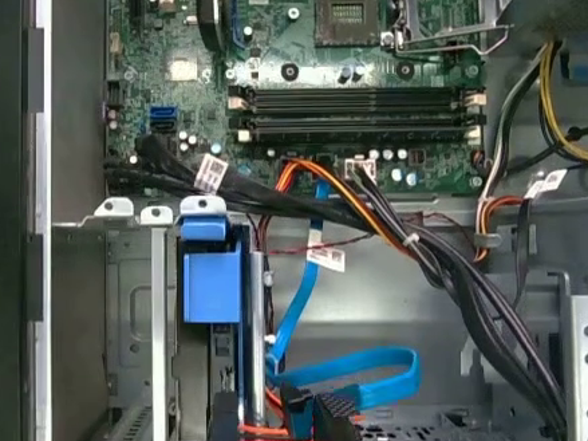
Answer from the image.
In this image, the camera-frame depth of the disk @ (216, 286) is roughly 0.200 metres.
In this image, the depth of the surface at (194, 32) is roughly 0.342 metres.
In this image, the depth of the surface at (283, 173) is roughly 0.309 metres.
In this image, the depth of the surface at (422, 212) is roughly 0.355 metres.
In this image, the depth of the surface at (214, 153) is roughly 0.340 metres.
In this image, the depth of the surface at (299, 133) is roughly 0.320 metres.
